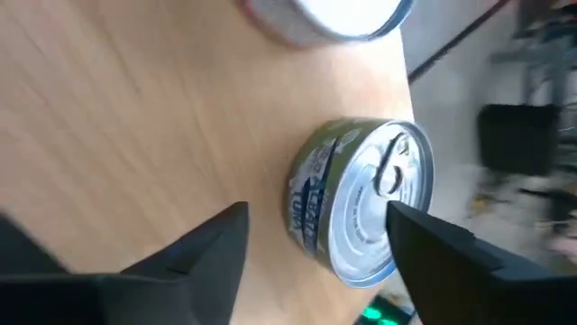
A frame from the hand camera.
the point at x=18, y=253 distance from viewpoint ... 9.2 cm
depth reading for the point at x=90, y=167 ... 9.8 cm
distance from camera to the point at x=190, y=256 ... 6.5 cm
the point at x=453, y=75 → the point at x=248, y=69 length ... 263.2 cm
